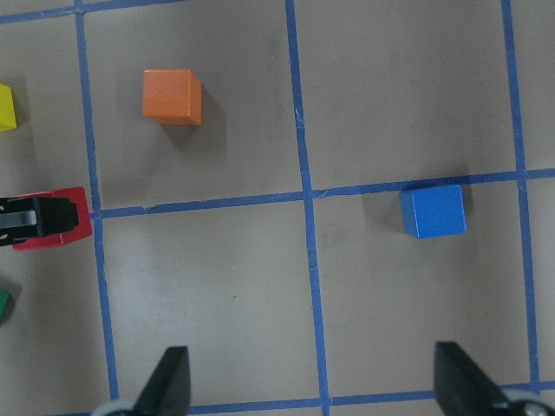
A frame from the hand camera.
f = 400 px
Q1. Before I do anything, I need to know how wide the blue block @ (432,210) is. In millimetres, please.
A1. 62 millimeters.

